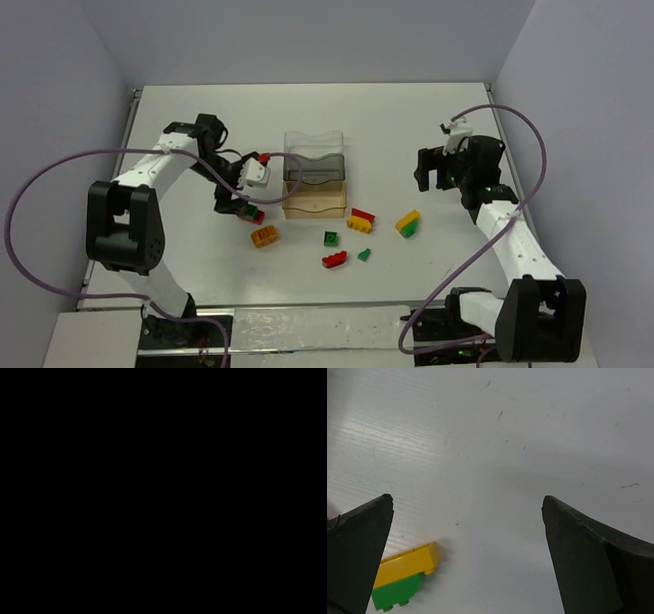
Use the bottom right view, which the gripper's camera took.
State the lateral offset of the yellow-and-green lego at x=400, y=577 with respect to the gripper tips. Left by 6.3 centimetres.
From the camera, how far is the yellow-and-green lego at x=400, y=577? Approx. 23.8 centimetres.
